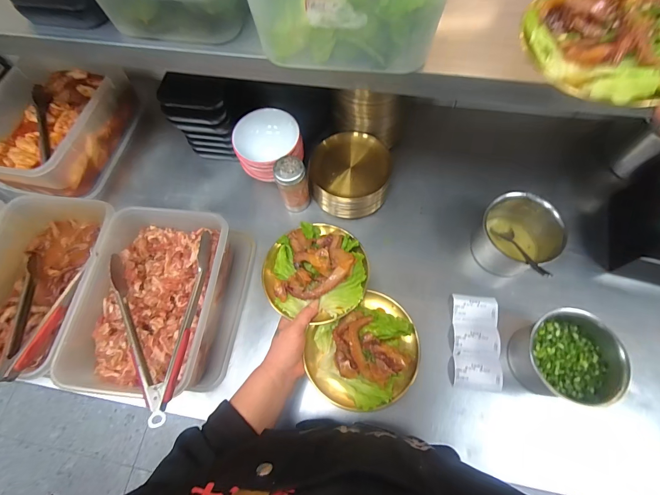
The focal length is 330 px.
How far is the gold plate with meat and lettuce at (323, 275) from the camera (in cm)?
50.6
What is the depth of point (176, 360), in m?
0.490
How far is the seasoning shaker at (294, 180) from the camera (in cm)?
65.8
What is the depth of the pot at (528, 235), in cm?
58.9
